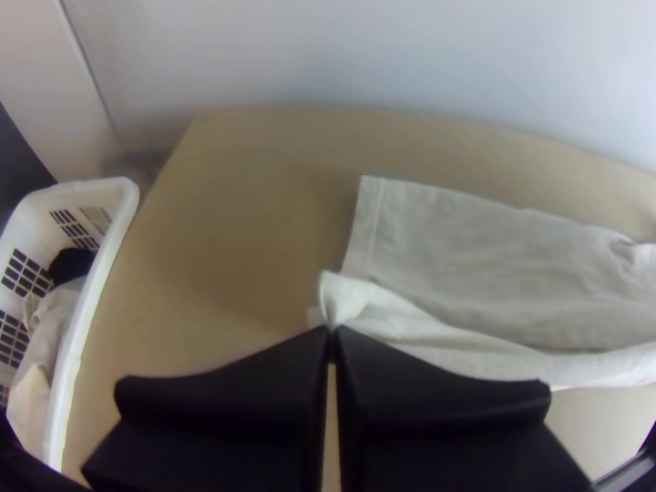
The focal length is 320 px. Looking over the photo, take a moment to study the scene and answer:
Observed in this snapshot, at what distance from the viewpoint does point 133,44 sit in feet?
1.379

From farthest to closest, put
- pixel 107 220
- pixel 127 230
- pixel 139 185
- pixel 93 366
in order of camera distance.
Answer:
pixel 139 185, pixel 107 220, pixel 127 230, pixel 93 366

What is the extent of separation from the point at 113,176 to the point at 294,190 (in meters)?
0.793

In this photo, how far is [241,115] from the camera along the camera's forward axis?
0.404 metres

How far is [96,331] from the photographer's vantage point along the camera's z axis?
0.244 m

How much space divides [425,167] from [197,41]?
0.435m

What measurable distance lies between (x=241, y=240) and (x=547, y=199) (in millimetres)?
335

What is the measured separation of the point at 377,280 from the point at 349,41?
36.7 centimetres

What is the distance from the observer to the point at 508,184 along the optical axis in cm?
30.7

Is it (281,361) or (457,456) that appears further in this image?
(281,361)

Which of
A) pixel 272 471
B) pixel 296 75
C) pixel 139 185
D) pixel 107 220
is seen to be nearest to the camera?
pixel 272 471

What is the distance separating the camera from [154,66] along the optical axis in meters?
0.467

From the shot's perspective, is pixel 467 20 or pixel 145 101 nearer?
pixel 467 20

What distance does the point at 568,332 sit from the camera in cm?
21.2

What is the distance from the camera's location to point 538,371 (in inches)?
7.60

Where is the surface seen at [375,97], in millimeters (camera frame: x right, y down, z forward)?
(79, -247, 480)

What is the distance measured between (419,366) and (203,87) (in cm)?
60.5

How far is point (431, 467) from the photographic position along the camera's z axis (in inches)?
1.32

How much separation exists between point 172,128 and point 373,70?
17.56 inches

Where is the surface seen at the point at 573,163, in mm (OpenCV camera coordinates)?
(339, -117, 327)

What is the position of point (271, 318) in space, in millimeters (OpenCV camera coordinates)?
(-45, 58, 246)

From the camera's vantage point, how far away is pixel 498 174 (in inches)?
12.44
